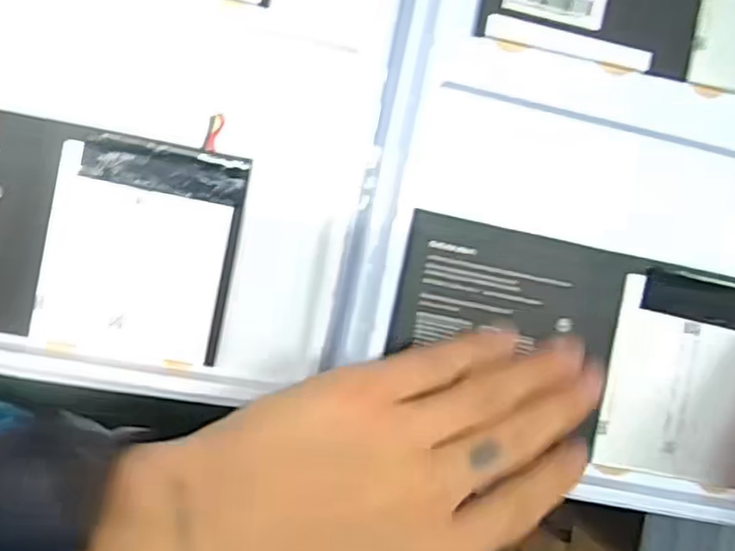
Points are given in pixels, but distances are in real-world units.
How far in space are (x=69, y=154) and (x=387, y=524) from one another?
0.188 meters

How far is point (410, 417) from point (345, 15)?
16.6 cm

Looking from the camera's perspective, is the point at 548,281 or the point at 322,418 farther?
the point at 548,281

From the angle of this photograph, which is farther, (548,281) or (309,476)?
(548,281)

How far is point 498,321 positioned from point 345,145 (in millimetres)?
98

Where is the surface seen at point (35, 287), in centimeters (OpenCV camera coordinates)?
(-13.8, 0.5, 26.6)

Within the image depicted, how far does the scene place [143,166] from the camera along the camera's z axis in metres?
0.271

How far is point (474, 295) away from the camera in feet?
0.955

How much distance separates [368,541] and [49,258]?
165 mm

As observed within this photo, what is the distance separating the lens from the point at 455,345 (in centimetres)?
28.3

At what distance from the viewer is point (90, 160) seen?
26.5 cm

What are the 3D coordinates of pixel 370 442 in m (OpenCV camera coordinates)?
(0.000, 0.058, 0.244)

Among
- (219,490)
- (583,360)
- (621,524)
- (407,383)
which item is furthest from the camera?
(621,524)

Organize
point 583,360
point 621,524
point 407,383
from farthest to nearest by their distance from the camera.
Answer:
point 621,524 → point 583,360 → point 407,383

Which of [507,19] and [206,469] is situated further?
[507,19]

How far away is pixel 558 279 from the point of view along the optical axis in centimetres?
29.9

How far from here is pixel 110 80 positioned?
0.264 metres

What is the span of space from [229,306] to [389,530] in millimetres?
111

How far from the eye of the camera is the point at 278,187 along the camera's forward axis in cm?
28.6

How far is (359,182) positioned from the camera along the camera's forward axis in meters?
0.285

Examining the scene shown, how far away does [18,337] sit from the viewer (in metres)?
0.268

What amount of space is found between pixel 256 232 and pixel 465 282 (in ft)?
0.301

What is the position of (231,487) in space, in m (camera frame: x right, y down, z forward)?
(-0.045, 0.069, 0.224)
